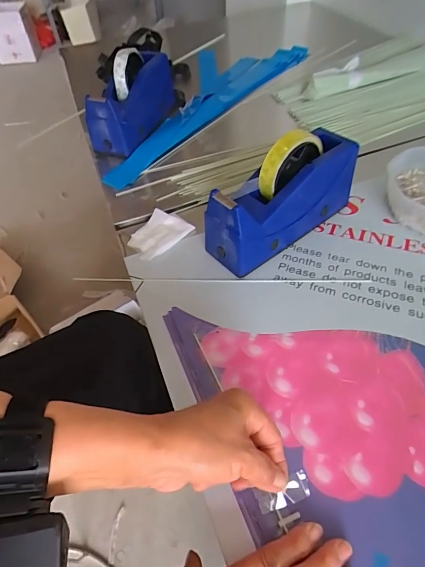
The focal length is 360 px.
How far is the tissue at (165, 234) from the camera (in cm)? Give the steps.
Edges: (178, 216), (140, 258)
Real size: about 7.7 cm
Size in pixels = sqrt((178 - 140)^2 + (258 - 216)^2) = 57 px
Depth = focal length * real size / size in pixels = 360 * 7.7 / 57 = 48.6 cm
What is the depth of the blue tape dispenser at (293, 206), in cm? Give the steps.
Edges: (205, 249), (358, 145)
Real size: about 22.4 cm
Size in pixels = sqrt((358 - 205)^2 + (249 - 145)^2) = 185 px
Depth = focal length * real size / size in pixels = 360 * 22.4 / 185 = 43.6 cm
